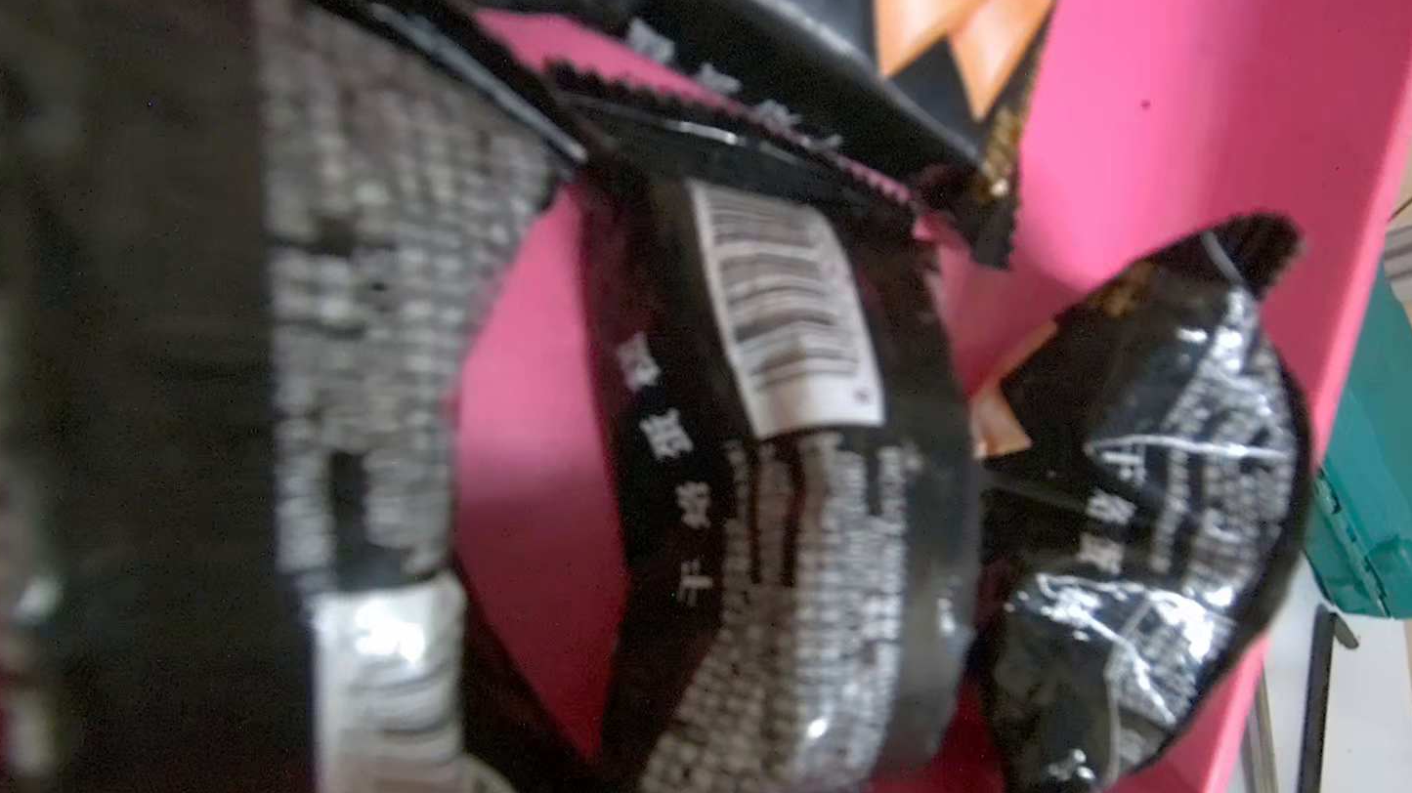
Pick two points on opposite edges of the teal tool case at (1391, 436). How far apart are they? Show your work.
Actual span ≈ 18.6 cm
Edge pixels: (1379, 615), (1401, 305)
Apparent span = √((1401 − 1379)² + (615 − 305)²) = 311 px
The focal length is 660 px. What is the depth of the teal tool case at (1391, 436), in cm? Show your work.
Depth = focal length × actual span / apparent span = 660 × 18.6 / 311 = 39.5 cm
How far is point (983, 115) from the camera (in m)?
0.074
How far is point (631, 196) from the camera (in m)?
0.066
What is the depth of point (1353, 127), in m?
0.095
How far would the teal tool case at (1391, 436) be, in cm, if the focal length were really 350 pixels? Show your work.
Depth = focal length × actual span / apparent span = 350 × 18.6 / 311 = 20.9 cm
